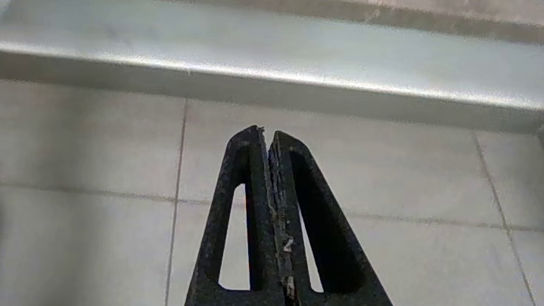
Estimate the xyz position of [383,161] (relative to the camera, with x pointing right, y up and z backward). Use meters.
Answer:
(0.206, -0.016, -0.937)

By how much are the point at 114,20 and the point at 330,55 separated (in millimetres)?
382

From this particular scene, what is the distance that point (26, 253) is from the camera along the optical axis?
0.708 m

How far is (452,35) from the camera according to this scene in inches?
34.11

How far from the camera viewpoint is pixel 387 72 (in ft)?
3.033

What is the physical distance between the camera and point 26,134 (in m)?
0.833

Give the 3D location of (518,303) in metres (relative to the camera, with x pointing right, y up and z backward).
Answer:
(0.392, -0.241, -0.812)

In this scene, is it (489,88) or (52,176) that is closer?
(52,176)

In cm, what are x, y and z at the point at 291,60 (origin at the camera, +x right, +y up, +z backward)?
(3.4, 16.7, -90.0)

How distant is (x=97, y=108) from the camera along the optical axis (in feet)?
2.936

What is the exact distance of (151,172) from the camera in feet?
2.748

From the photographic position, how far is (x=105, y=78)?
903 mm

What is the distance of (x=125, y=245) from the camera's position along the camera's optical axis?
74.9cm

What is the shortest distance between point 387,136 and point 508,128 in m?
0.258

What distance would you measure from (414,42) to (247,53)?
0.954ft

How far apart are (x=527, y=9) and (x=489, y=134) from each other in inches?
11.02

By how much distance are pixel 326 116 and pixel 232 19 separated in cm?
28.4

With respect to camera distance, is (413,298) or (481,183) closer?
(413,298)

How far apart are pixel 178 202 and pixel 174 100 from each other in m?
0.230

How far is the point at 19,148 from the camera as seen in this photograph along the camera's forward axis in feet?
2.676
